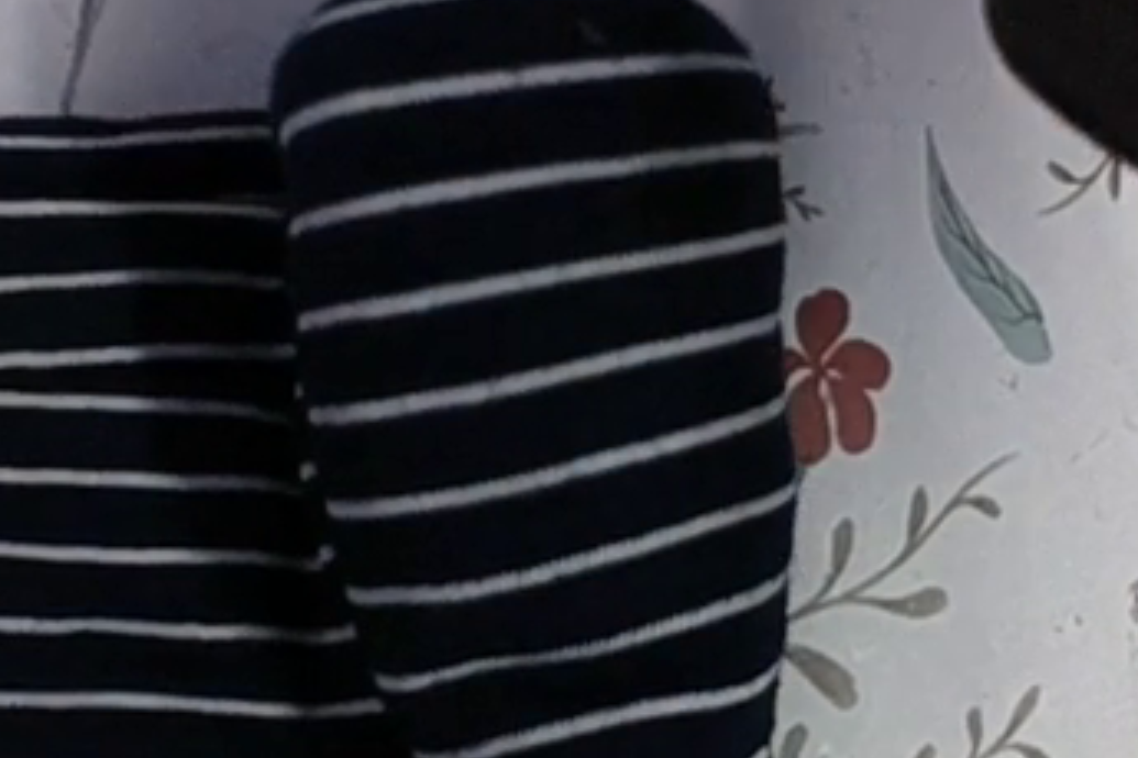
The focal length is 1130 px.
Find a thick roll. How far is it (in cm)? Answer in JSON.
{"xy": [529, 512], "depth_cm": 7.2}
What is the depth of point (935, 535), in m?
0.125
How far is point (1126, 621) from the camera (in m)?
0.132
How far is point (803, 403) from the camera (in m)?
0.123
